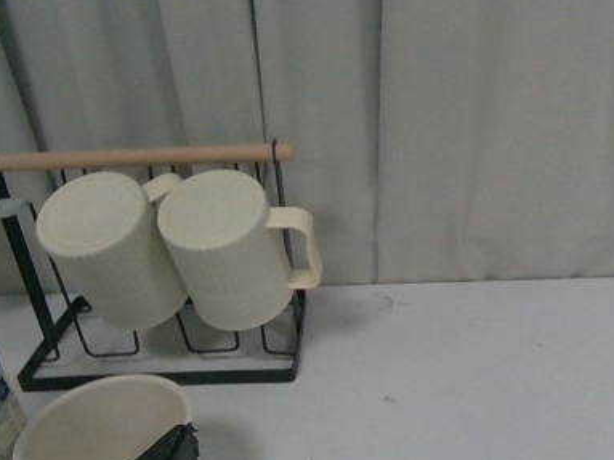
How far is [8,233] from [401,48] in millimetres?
334

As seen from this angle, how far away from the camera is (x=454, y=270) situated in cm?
62.4

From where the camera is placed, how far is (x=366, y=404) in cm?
48.1

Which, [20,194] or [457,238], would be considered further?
[457,238]

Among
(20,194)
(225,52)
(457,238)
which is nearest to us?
(225,52)

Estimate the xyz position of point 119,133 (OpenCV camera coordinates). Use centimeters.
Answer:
(-15.3, -7.8, 55.7)

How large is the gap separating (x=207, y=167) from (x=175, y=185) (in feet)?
0.176

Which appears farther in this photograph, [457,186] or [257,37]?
[457,186]

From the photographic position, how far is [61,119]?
22.66 inches

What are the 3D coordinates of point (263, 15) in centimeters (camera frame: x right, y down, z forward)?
(-3.1, -16.0, 49.9)

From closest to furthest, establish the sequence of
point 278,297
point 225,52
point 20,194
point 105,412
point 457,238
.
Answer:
point 105,412 → point 278,297 → point 225,52 → point 20,194 → point 457,238

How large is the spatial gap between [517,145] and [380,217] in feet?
0.449

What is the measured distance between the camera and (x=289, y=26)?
0.504 meters

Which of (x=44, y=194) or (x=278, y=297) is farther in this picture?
(x=44, y=194)

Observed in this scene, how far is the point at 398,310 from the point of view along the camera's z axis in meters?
0.597

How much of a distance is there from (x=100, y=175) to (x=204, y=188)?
2.94 inches

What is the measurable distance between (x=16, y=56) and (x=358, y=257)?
1.093 feet

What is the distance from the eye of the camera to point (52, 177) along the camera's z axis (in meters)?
0.549

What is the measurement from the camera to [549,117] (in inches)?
20.67

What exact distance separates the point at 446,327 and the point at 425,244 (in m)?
0.086

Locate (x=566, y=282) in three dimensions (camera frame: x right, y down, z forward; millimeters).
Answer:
(262, 53, 619)

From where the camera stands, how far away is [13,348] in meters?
0.596

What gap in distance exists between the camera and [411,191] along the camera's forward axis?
570 mm
